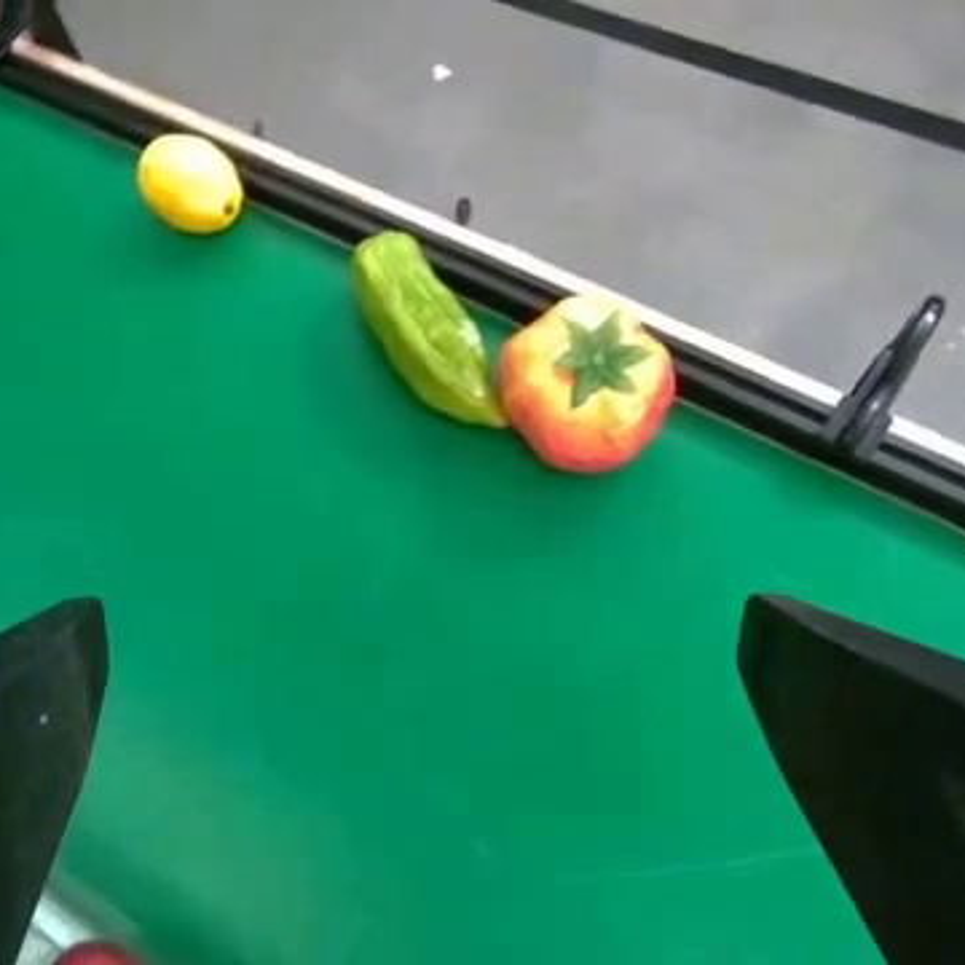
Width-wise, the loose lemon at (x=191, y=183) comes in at 0.061 m.
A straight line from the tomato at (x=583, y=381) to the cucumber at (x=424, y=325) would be 0.088 m long.
